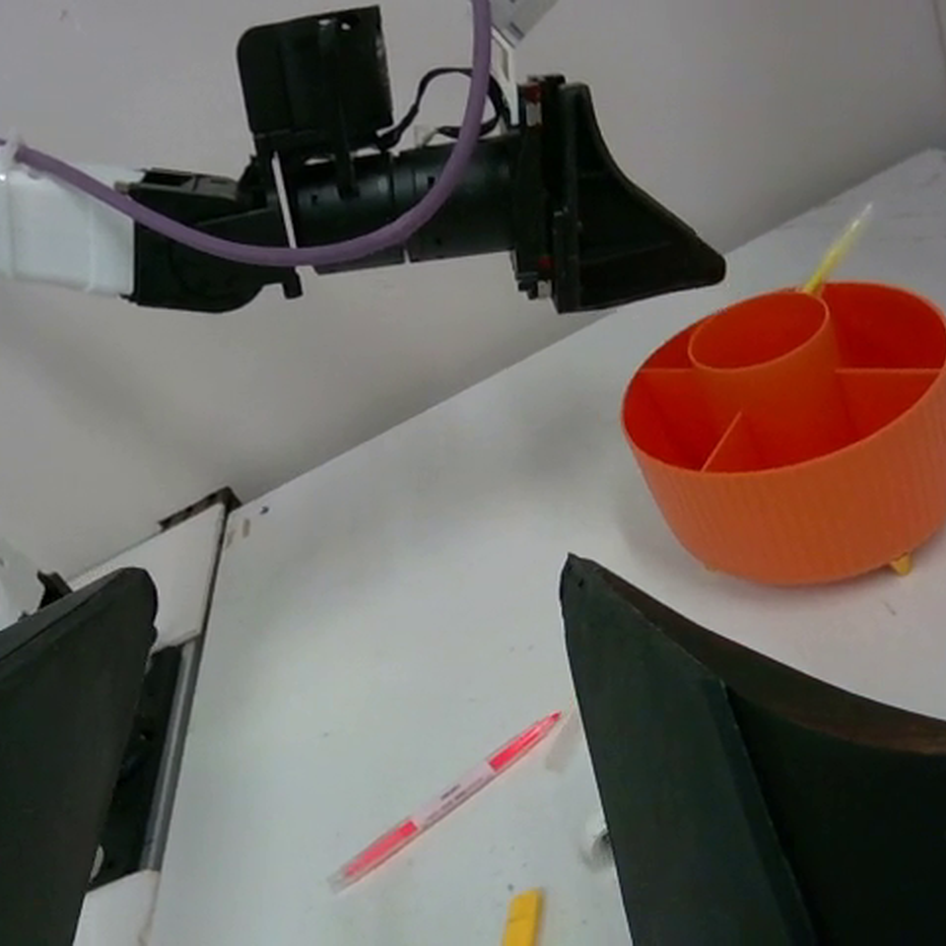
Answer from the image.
How far left/right must the TCP travel to sit in line with the pink pen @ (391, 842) (cm)?
Answer: 0.9 centimeters right.
